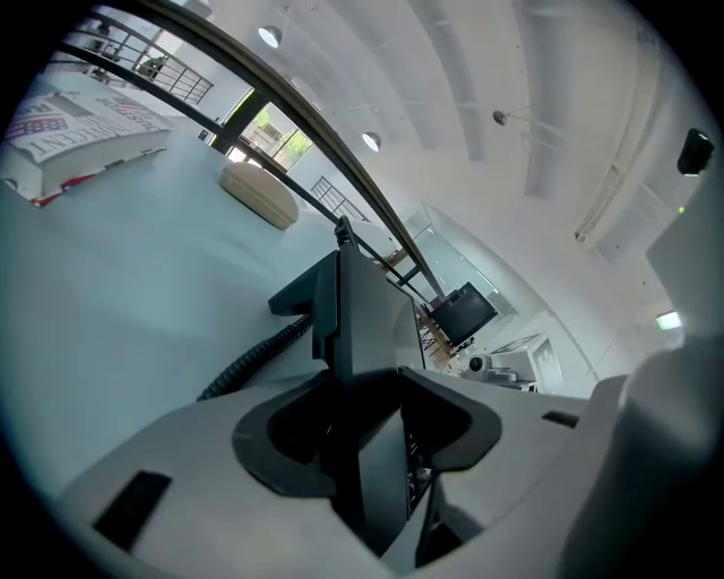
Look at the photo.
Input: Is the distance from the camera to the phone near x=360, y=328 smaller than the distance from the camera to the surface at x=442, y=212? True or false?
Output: True
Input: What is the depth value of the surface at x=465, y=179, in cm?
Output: 316.4 cm
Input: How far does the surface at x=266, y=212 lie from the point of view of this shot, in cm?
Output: 25.7 cm
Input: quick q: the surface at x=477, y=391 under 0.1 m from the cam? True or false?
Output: True
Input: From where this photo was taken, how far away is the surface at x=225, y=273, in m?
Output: 0.139 m
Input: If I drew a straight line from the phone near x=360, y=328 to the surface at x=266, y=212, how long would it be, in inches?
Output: 10.9 in
